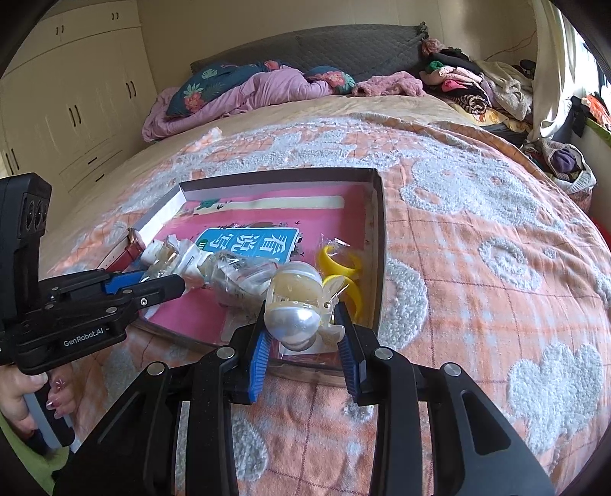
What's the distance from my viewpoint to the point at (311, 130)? 21.7 inches.
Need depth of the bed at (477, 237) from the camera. 7.5 inches.
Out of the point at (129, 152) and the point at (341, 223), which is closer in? The point at (341, 223).
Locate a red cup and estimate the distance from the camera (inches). Not in view.
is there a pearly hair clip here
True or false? True.
